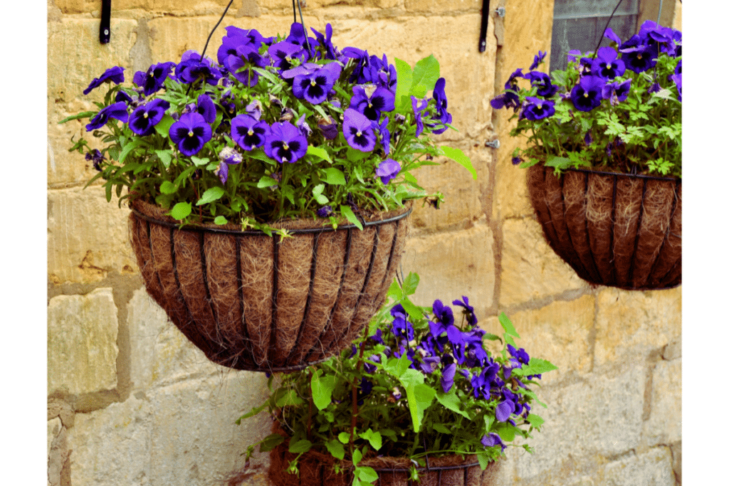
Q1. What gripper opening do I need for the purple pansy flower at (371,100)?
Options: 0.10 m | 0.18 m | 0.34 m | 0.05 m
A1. 0.05 m

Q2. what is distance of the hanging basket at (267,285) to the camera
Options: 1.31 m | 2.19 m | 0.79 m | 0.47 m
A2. 1.31 m

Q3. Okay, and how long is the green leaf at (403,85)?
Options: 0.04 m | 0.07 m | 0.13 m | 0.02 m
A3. 0.07 m

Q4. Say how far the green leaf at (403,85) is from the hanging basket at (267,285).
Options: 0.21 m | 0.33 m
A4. 0.33 m

